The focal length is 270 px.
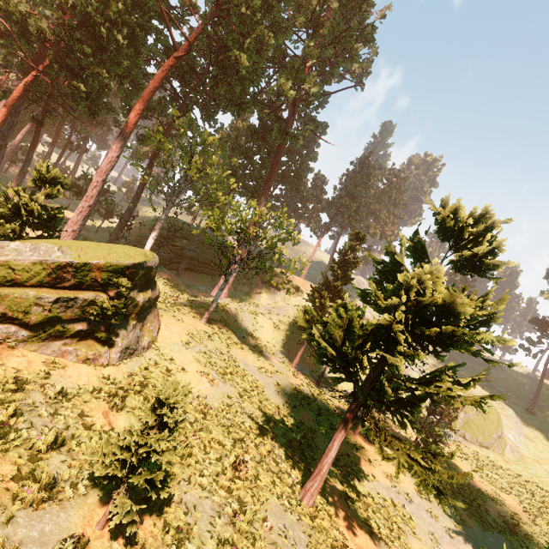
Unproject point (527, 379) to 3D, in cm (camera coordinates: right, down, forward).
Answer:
(5766, 2399, 6266)

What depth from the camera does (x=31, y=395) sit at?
873 cm

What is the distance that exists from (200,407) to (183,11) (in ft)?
111

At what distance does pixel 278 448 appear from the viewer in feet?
43.4

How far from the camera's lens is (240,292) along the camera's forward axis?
44.5 meters

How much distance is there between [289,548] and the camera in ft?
26.8

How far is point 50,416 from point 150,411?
14.4ft

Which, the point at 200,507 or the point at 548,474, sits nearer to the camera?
the point at 200,507

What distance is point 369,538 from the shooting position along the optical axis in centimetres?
1127

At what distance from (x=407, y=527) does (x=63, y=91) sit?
45.1 m

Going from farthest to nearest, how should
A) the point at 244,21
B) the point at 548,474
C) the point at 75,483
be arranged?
1. the point at 548,474
2. the point at 244,21
3. the point at 75,483

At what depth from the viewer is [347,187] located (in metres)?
55.7

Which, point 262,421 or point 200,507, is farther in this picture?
point 262,421

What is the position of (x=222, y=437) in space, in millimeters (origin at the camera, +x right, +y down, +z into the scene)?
(-2179, 6860, 11523)

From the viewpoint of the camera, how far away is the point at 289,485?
35.8ft

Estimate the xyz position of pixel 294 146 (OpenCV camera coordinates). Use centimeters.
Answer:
(221, -1408, 3014)

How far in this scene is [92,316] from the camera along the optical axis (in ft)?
37.3

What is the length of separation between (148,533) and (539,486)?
35.5m

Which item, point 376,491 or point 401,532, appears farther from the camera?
point 376,491

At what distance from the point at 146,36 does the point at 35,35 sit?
335 inches

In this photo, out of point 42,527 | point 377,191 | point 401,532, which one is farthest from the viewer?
point 377,191

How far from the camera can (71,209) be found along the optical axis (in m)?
46.3

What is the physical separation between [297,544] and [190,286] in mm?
32996
